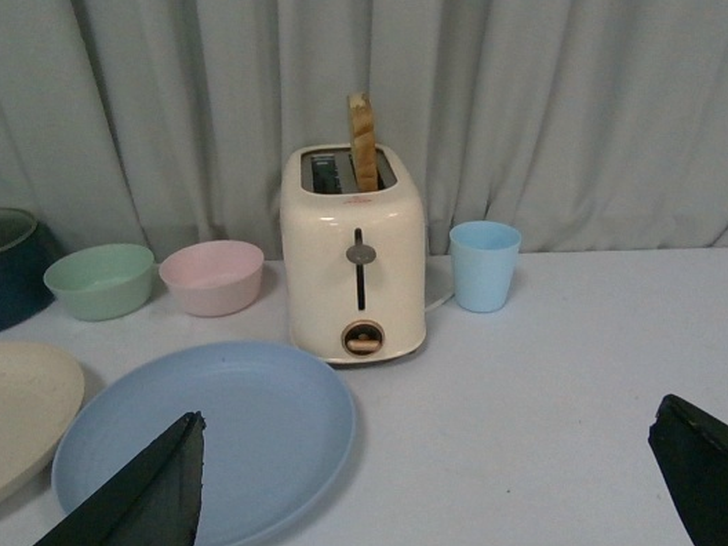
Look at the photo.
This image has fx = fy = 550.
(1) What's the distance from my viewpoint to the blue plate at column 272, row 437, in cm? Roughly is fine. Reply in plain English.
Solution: The blue plate at column 272, row 437 sits 45 centimeters from the camera.
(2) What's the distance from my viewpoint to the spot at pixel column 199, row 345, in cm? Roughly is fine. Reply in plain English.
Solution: The spot at pixel column 199, row 345 sits 53 centimeters from the camera.
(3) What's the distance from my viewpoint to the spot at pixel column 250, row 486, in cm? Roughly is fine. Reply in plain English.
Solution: The spot at pixel column 250, row 486 sits 40 centimeters from the camera.
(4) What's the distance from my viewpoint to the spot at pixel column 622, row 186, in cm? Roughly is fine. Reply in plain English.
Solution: The spot at pixel column 622, row 186 sits 68 centimeters from the camera.
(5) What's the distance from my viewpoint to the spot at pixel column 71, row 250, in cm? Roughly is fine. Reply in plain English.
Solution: The spot at pixel column 71, row 250 sits 69 centimeters from the camera.
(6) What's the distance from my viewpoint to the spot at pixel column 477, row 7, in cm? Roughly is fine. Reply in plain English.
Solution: The spot at pixel column 477, row 7 sits 58 centimeters from the camera.
